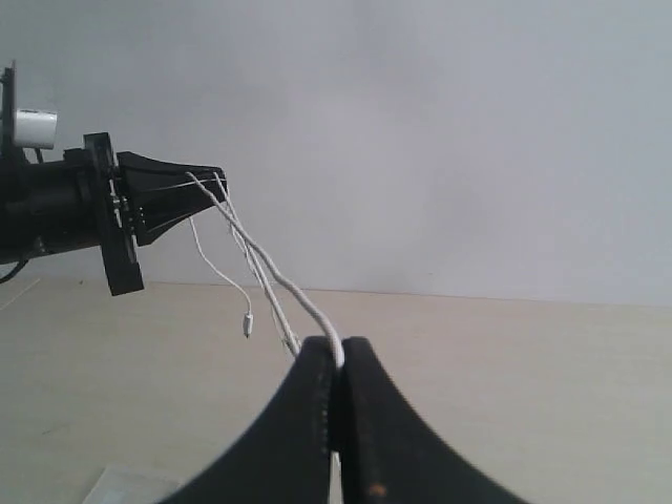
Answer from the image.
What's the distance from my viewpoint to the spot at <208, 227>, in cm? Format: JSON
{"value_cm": 91.1}
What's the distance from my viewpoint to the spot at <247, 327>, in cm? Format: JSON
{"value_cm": 85.4}
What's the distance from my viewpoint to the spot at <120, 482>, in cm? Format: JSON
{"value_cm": 65.3}
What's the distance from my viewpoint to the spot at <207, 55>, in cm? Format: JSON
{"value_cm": 73.6}
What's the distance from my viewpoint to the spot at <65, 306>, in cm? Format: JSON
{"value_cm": 105.5}
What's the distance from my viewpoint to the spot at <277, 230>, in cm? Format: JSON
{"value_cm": 87.0}
